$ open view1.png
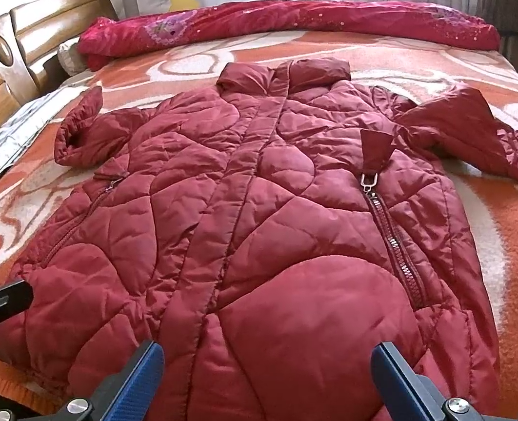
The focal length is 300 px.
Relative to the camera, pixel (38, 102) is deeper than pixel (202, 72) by 12 centimeters.
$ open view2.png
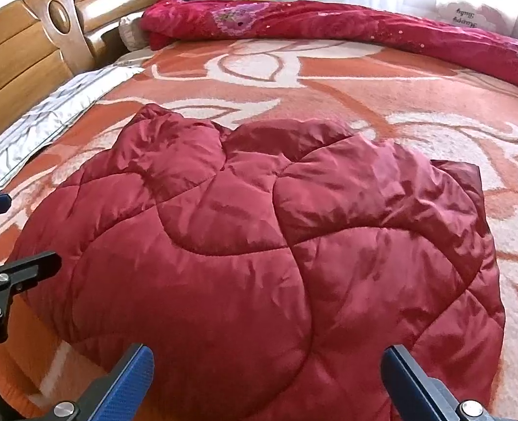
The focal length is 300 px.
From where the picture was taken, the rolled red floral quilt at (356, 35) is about 88 centimeters away.
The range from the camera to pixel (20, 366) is 27 centimeters.
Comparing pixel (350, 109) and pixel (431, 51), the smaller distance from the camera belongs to pixel (350, 109).
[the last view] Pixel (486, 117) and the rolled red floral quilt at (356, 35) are 56 centimeters apart.
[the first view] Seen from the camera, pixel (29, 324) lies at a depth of 21 centimeters.
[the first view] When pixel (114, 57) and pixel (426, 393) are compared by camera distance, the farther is pixel (114, 57).
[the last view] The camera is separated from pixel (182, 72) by 83 centimeters.
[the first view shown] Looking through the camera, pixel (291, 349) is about 18 centimeters away.
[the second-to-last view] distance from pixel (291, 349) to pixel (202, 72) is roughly 78 centimeters
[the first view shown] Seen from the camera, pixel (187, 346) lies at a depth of 20 centimeters.
